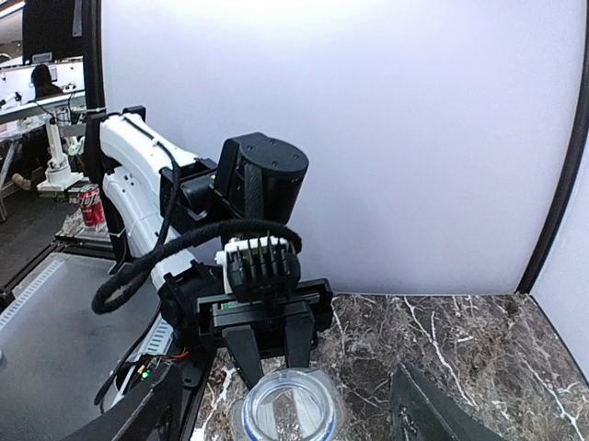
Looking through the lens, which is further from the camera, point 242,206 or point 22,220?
point 22,220

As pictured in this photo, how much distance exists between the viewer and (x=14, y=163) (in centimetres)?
241.1

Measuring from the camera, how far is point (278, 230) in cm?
15.8

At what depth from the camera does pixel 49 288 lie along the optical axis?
0.57m

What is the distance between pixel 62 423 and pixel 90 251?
0.49 metres

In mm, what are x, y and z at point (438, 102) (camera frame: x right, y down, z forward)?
(273, -212, 491)

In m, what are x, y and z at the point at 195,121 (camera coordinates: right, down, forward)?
(-0.164, -0.181, 0.539)

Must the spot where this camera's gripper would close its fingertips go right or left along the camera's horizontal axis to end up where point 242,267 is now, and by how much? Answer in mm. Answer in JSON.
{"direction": "left", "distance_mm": 21}

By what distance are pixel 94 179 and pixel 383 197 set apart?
20.14 inches

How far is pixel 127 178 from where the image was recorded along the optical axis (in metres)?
0.44

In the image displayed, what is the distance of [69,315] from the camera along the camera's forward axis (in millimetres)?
508

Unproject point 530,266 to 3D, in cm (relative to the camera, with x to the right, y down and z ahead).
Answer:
(61.2, 11.4, 61.9)

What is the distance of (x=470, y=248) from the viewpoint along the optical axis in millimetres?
618

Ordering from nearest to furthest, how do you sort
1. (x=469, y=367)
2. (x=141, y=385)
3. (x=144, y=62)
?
(x=141, y=385)
(x=469, y=367)
(x=144, y=62)

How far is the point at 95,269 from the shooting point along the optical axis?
648 mm

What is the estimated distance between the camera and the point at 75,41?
0.56m

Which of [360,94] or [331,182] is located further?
[331,182]

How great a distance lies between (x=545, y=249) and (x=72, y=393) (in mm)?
1002

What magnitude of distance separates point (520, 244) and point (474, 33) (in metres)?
0.48

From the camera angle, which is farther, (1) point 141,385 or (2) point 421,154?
(2) point 421,154

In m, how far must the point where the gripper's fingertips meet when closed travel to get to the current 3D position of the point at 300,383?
0.005

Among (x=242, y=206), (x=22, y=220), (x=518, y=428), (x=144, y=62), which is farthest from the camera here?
(x=22, y=220)

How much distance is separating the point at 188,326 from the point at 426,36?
60.8cm

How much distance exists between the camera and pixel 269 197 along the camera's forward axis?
0.759 feet

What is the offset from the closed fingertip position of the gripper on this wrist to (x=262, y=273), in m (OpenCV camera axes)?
(-0.012, -0.026, 0.063)

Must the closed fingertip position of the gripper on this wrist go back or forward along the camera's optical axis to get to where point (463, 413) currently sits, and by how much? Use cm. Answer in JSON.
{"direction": "back", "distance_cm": 3.4}

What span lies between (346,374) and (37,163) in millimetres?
3649
